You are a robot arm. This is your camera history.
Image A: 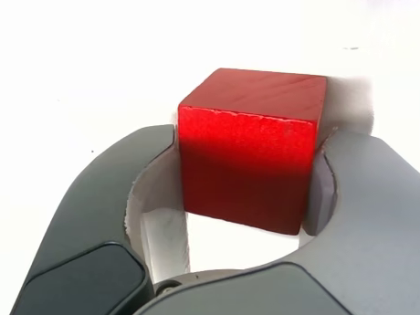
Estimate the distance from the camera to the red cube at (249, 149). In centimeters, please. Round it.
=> 10 cm
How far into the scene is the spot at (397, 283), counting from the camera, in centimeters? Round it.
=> 6 cm
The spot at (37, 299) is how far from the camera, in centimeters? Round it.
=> 6 cm
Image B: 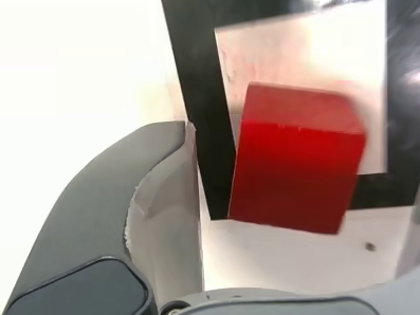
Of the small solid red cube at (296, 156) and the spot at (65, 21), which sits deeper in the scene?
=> the spot at (65, 21)
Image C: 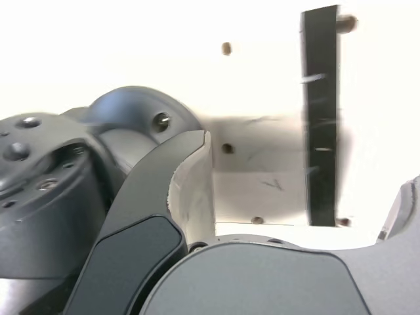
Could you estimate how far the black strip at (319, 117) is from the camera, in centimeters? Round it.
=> 16 cm
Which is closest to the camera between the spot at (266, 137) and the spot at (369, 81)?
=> the spot at (369, 81)
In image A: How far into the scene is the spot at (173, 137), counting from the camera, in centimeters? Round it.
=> 11 cm
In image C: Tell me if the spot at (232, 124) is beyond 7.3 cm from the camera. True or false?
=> true
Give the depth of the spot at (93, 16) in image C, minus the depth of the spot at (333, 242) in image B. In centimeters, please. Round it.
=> -4 cm
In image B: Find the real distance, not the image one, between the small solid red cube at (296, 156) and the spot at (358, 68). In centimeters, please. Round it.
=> 5 cm
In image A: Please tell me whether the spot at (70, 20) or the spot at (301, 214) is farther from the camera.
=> the spot at (70, 20)
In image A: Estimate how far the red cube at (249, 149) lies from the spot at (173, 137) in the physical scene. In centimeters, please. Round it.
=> 2 cm
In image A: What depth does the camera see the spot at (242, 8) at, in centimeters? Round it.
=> 12 cm
